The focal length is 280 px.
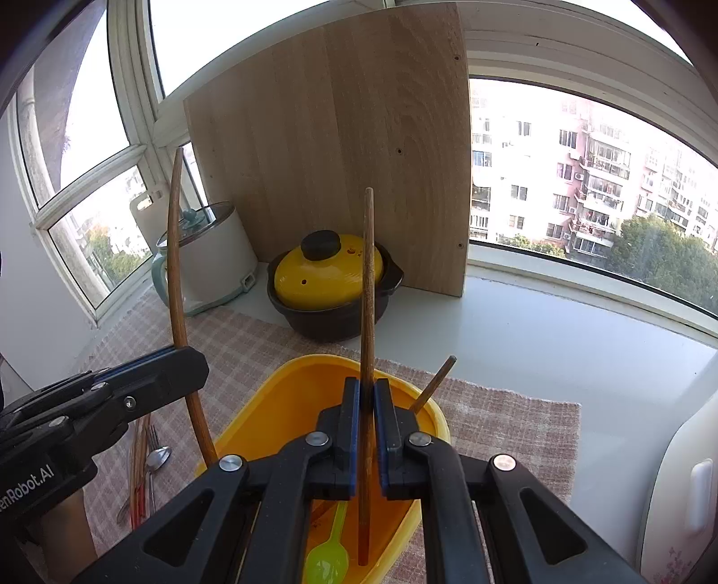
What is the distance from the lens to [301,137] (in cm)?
34.0

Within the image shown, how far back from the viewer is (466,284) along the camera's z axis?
41.4 centimetres

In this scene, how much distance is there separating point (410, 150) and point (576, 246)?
0.317 metres

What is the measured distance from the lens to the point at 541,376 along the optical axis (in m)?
0.278

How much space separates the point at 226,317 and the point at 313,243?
9.03 inches

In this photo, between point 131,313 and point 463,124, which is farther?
point 131,313

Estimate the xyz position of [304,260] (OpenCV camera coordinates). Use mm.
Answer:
(-72, -65, 336)

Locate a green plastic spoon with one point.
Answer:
(326, 553)

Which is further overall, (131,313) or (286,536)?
(131,313)

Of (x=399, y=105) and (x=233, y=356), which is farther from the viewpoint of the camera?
(x=233, y=356)

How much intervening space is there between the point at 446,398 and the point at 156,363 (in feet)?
0.888

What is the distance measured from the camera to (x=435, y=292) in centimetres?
41.0

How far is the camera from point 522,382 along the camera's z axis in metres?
0.278

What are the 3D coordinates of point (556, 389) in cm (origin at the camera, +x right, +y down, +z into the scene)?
(23.2, 9.2, 26.0)

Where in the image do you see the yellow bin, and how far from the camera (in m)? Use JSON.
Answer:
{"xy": [278, 387], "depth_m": 0.169}

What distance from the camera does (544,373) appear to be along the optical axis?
279mm

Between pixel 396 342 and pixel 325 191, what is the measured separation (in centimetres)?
24.4

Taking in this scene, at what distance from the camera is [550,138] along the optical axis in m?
0.267

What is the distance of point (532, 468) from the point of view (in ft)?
0.659
